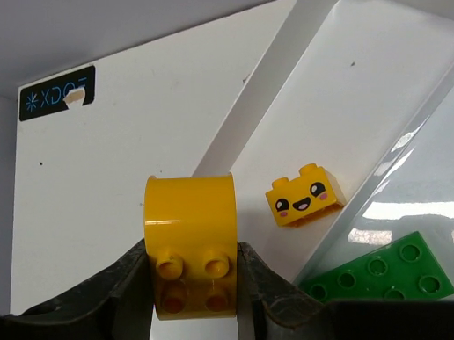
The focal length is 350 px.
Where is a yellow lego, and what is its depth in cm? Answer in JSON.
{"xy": [189, 213], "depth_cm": 12.6}
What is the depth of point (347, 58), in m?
0.192
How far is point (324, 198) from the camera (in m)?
0.164
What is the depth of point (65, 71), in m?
0.320
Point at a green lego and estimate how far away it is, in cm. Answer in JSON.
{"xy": [402, 270], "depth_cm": 16.3}
